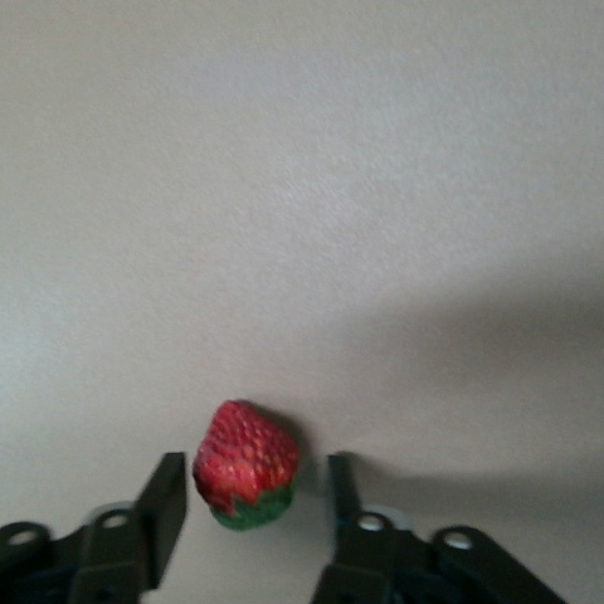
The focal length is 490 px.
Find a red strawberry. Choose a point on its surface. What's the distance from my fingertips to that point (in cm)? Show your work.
Where the fingertips would meet: pixel (258, 481), depth ≈ 16.4 cm
Red strawberry: pixel (246, 462), depth ≈ 14.8 cm
Forward = object depth − fingertip depth = 14.8 − 16.4 = -1.6 cm
Right of the fingertips ≈ -0.3 cm
Down from the fingertips ≈ -1.2 cm
Total distance = √(forward² + right² + down²) = √((-1.6)² + (-0.3)² + (-1.2)²) = 2.0 cm
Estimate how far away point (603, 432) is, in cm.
13.0
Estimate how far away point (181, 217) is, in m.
0.17
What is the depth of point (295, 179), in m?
0.16
